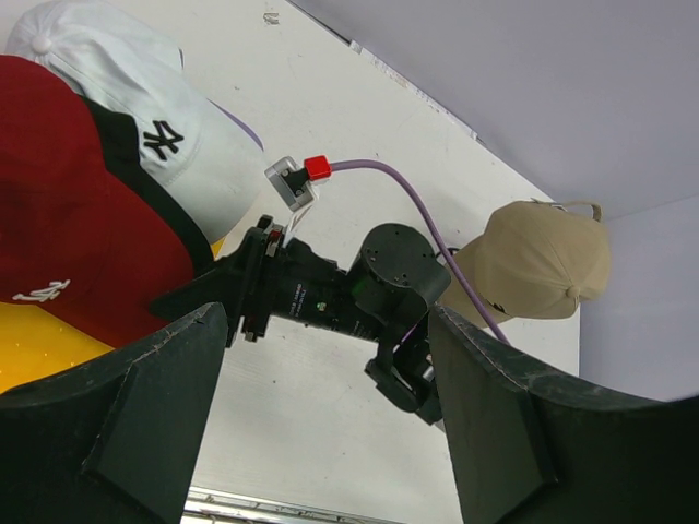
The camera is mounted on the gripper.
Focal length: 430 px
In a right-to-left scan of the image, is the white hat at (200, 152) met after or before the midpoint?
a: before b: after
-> b: after
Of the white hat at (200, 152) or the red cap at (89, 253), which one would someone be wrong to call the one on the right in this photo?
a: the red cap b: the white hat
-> a: the red cap
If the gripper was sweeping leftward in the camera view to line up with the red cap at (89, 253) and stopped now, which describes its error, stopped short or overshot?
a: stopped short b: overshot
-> a: stopped short
